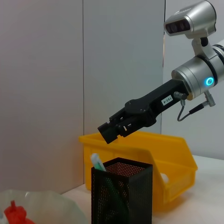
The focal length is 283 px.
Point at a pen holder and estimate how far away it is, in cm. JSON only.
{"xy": [122, 196], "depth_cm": 41.1}
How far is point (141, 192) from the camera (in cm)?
43.6
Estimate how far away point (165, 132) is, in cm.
99.3
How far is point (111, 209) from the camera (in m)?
0.425
